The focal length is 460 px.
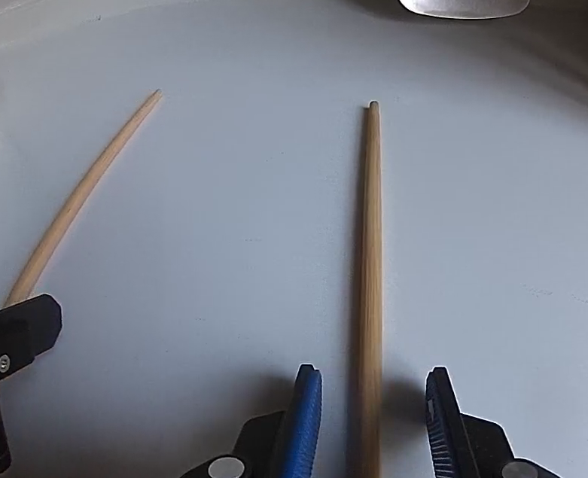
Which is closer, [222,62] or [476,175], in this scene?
[476,175]

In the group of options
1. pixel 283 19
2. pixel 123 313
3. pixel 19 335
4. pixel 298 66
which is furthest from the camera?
pixel 283 19

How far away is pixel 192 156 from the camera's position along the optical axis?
0.215 metres

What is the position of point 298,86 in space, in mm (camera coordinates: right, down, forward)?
(1, -84, 249)

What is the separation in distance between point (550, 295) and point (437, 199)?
59mm

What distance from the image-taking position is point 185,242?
176mm

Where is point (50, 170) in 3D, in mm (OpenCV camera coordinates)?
(-135, -39, 228)

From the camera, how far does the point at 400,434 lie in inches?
4.59

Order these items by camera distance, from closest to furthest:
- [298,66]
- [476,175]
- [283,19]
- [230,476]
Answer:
[230,476] → [476,175] → [298,66] → [283,19]

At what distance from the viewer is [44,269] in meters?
0.178

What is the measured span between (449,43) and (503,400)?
0.794 ft

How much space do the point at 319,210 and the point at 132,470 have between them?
0.115 m

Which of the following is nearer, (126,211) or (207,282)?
(207,282)

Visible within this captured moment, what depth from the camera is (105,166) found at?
0.216 meters

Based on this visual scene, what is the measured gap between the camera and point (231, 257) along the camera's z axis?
168 millimetres

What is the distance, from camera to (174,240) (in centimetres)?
17.8

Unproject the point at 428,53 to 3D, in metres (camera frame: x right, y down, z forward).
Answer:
(0.080, -0.119, 0.268)

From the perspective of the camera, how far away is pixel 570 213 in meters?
0.164

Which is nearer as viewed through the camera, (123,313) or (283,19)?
(123,313)

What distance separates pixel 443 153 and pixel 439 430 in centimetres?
13.7

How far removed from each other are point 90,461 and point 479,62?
28.4cm

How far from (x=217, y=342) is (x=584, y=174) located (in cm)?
17.2

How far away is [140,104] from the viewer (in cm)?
25.9
